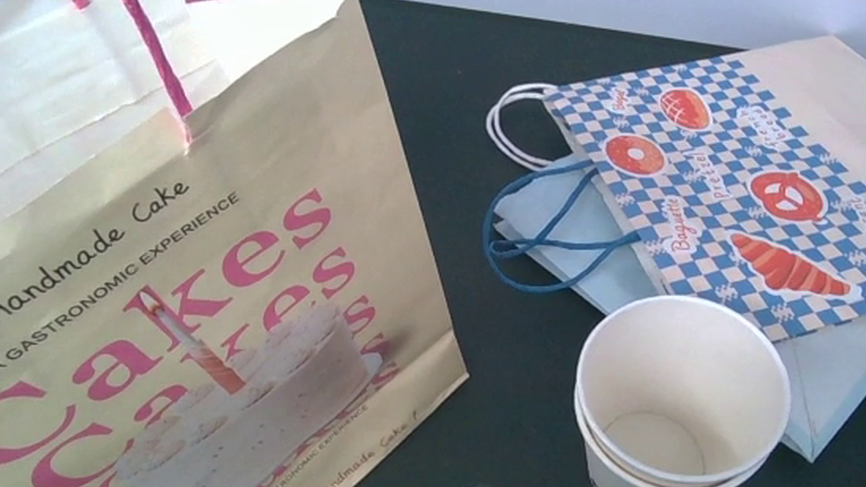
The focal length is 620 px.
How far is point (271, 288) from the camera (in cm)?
22.9
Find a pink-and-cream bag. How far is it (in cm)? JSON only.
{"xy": [188, 307], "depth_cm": 20.5}
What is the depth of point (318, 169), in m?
0.211
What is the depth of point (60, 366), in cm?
18.2
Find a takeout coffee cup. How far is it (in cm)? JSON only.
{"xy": [681, 410], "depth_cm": 34.5}
